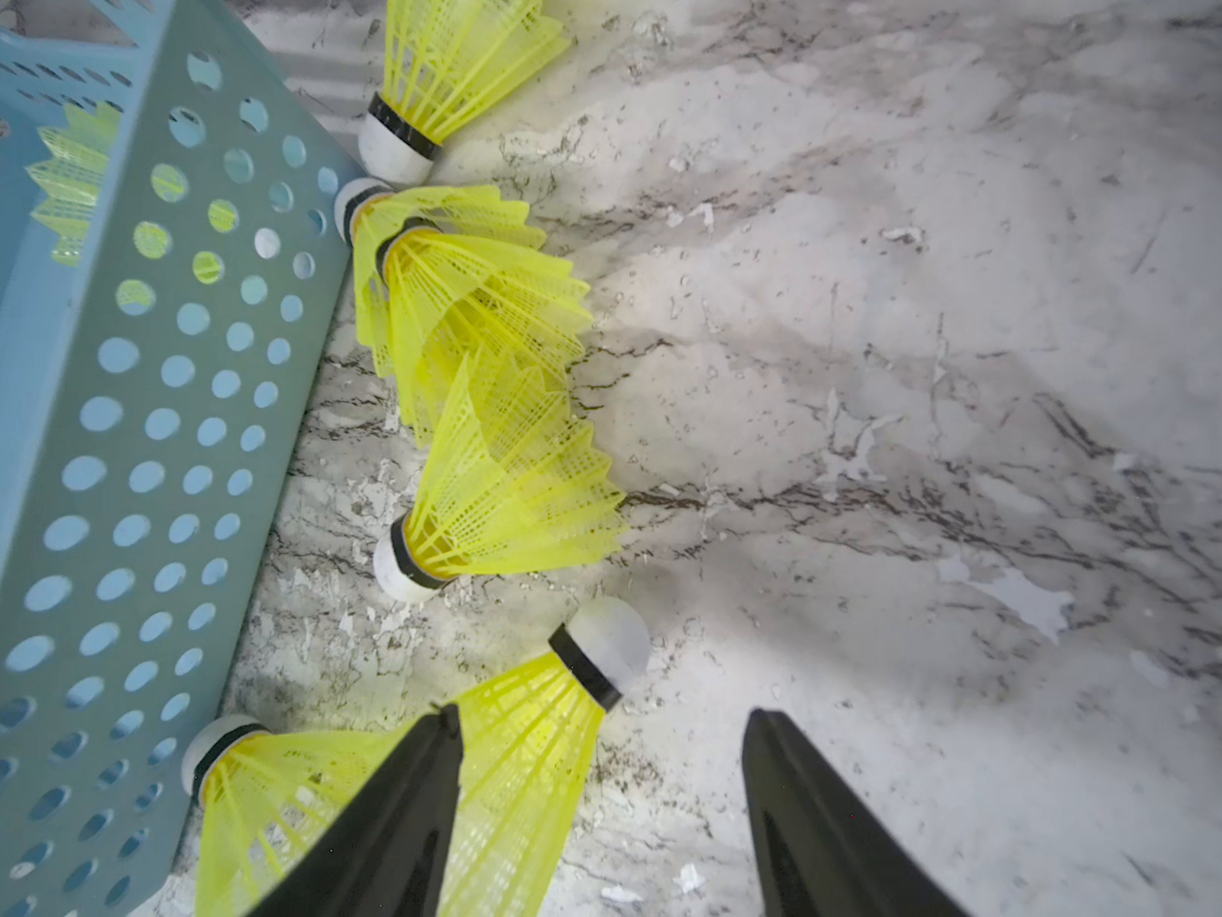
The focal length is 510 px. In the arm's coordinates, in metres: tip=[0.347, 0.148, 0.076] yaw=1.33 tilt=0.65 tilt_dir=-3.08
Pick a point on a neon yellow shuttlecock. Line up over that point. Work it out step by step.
Neon yellow shuttlecock: at (535, 714)
Spot straight below the gripper: (628, 682)
Error right in the image ≈ -0.025 m
Error up in the image ≈ -0.008 m
Image right, in the arm's axes = (cos(yaw), sin(yaw)) = (cos(1.33), sin(1.33)) = (0.238, 0.971)
Image up, in the arm's axes = (-sin(yaw), cos(yaw)) = (-0.971, 0.238)
Move = error right · image right + error up · image up = -0.025 · (0.238, 0.971) + (-0.008) · (-0.971, 0.238) = (0.002, -0.026) m
New position = tip + move = (0.347, 0.148) + (0.002, -0.026) = (0.349, 0.122) m
Distance to move = √(0.002² + (-0.026)²) = 0.026 m
Already lined up (within 0.02 m)? 0.026 ≥ 0.02, so no
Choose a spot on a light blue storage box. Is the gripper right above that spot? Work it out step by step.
Light blue storage box: at (77, 409)
Spot straight below the gripper: (628, 682)
Error right in the image ≈ -0.132 m
Error up in the image ≈ 0.064 m
Image right, in the arm's axes = (cos(yaw), sin(yaw)) = (cos(1.33), sin(1.33)) = (0.238, 0.971)
Image up, in the arm's axes = (-sin(yaw), cos(yaw)) = (-0.971, 0.238)
Move = error right · image right + error up · image up = -0.132 · (0.238, 0.971) + 0.064 · (-0.971, 0.238) = (-0.094, -0.113) m
New position = tip + move = (0.347, 0.148) + (-0.094, -0.113) = (0.253, 0.035) m
Distance to move = √((-0.094)² + (-0.113)²) = 0.147 m
Lined up (within 0.02 m)? 0.147 ≥ 0.02, so no
